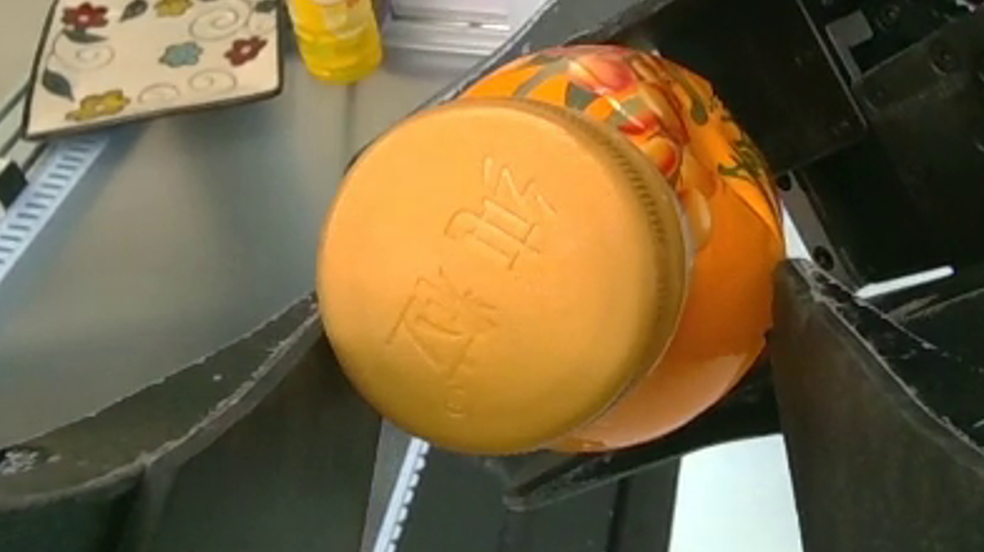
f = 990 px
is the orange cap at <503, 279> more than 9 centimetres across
no
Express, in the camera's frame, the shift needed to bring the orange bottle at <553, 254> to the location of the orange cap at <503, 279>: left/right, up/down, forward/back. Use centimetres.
0.6 centimetres left, 0.3 centimetres down, 0.1 centimetres forward
